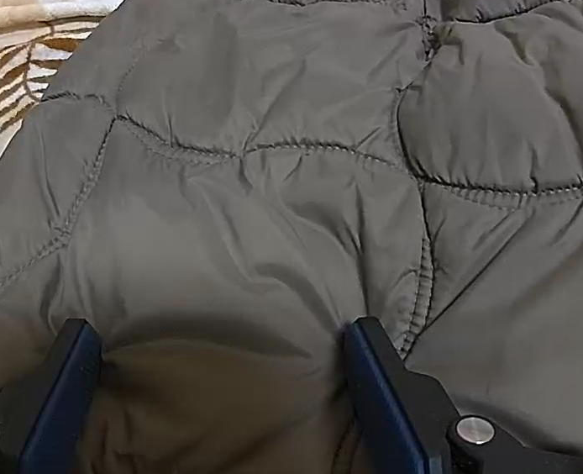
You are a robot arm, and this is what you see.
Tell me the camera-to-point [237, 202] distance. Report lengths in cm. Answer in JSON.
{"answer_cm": 13.2}
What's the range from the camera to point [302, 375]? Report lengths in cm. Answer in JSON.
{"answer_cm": 10.8}
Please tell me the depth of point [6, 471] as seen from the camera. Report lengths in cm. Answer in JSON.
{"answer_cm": 6.4}
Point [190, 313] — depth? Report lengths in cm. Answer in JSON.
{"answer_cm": 11.5}
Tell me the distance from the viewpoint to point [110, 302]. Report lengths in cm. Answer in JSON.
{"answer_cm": 11.7}
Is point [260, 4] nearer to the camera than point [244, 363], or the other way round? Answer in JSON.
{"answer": "point [244, 363]"}
